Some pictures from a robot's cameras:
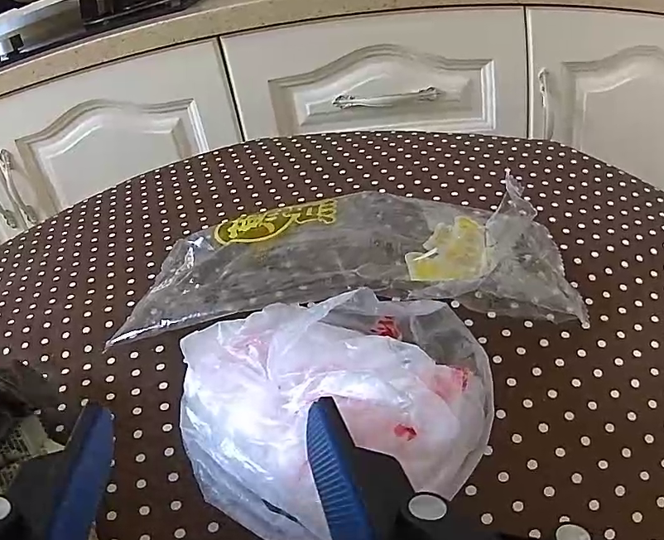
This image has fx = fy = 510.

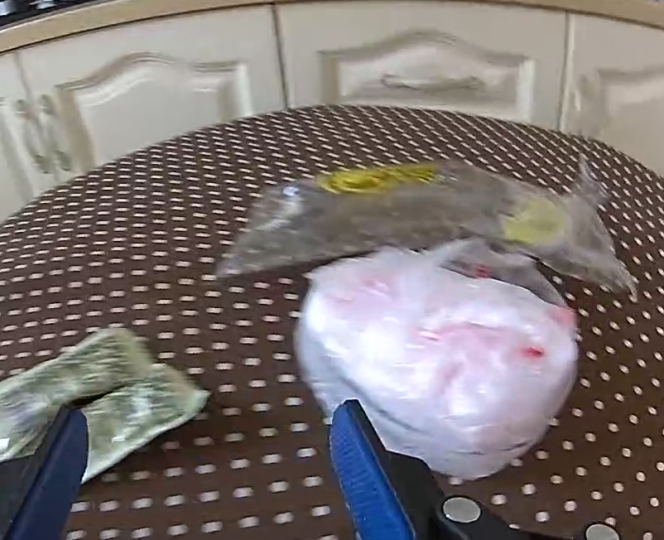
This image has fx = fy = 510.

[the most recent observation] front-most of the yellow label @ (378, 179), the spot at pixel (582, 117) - the yellow label @ (378, 179)
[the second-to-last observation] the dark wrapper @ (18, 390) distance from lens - 17.1 cm
